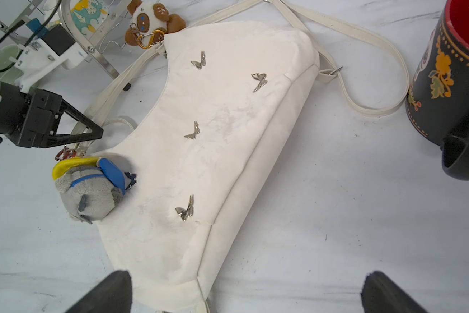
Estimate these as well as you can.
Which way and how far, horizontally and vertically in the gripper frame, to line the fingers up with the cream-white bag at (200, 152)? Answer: 5.7 centimeters to the left / 4.3 centimeters down
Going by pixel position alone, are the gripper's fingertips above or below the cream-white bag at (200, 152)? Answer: Below
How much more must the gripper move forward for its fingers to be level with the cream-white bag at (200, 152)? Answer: 18.3 centimeters
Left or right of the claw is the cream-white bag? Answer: Left
